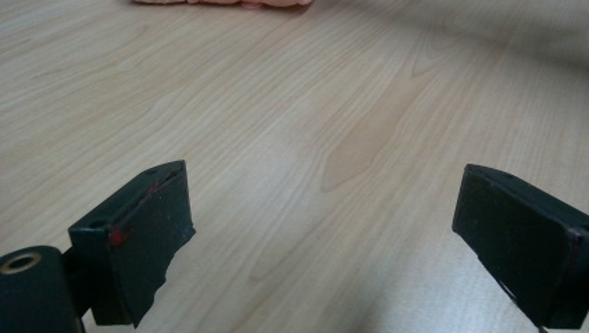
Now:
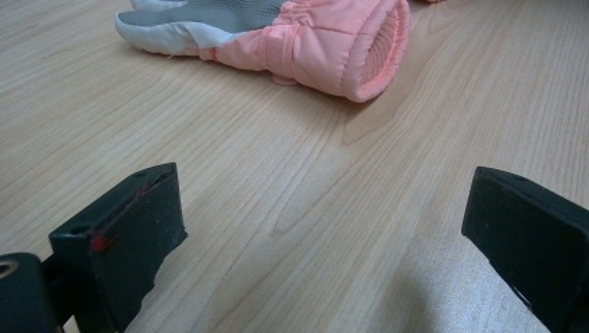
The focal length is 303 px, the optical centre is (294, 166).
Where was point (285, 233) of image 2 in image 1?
[259, 281]
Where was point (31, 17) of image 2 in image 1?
[25, 30]
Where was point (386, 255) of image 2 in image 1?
[351, 308]
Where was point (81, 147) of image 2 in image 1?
[70, 179]
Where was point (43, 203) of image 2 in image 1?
[31, 237]
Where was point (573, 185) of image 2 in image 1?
hidden
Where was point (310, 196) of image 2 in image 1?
[286, 243]
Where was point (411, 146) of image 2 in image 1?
[385, 196]
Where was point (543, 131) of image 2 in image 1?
hidden
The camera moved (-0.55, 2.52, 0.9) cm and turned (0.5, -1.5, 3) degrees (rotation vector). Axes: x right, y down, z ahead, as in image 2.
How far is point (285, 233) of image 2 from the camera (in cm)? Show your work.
In image 1: (259, 281)
Lens distortion: small
With the camera's turn undone = (259, 281) rotated by (-0.5, 1.5, -3) degrees = (273, 285)
Parallax in y = 285 - 233 = 52 px
Pixels from centre = 285 - 166 = 119 px
Depth = (focal length * move down - pixels from centre * move ahead) / parallax = (303 * 2.52 - 119 * 0.9) / 52 = (763.56 - 107.1) / 52 = 656.46 / 52 = 12.6 cm
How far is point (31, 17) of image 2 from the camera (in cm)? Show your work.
In image 1: (25, 30)
Lens distortion: small
With the camera's turn undone = (25, 30) rotated by (-0.5, 1.5, -3) degrees = (33, 50)
Parallax in y = 50 - 17 = 33 px
Pixels from centre = 50 - 166 = -116 px
Depth = (focal length * move down - pixels from centre * move ahead) / parallax = (303 * 2.52 - (-116) * 0.9) / 33 = (763.56 - (-104.4)) / 33 = 867.96 / 33 = 26.3 cm
